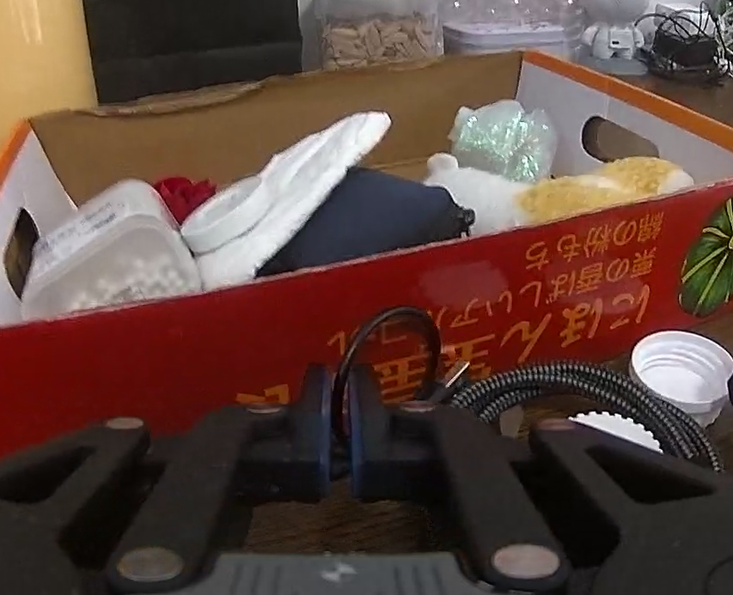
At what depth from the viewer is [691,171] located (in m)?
0.28

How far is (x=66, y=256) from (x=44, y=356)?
0.06 m

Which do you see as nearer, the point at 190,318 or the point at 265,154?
the point at 190,318

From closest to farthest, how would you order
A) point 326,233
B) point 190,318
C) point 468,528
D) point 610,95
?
1. point 468,528
2. point 190,318
3. point 326,233
4. point 610,95

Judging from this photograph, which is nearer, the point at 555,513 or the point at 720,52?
the point at 555,513

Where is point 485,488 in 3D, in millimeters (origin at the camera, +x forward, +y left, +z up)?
(79, -15, -25)

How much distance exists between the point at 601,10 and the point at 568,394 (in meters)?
0.57

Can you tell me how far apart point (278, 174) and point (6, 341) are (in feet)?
0.46

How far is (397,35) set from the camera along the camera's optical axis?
0.50 m

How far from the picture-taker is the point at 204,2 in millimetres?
473

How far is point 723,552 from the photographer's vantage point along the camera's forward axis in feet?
0.19

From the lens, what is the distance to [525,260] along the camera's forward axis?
0.19 m

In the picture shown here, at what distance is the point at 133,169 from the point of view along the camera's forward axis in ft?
1.17

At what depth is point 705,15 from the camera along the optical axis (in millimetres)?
607

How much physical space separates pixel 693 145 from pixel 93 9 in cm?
45.9

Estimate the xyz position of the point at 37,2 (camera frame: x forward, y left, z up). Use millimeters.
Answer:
(343, 213, 186)

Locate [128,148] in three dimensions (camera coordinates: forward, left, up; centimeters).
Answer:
(34.8, 13.8, 8.4)

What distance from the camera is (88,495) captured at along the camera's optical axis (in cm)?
7.3

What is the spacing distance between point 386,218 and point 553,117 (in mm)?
210

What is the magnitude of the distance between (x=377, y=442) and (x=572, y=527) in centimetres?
3.5

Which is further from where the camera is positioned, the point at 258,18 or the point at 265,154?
the point at 258,18

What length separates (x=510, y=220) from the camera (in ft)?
0.76

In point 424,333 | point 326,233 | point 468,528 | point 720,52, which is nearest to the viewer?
point 468,528
